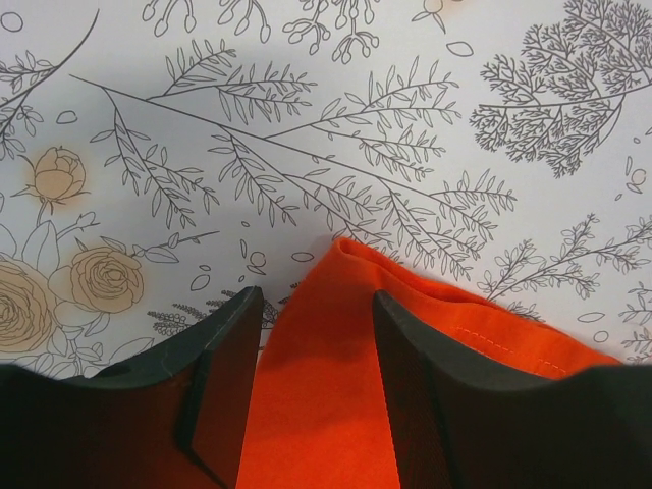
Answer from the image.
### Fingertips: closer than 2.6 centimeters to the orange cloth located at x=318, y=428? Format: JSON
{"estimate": false}

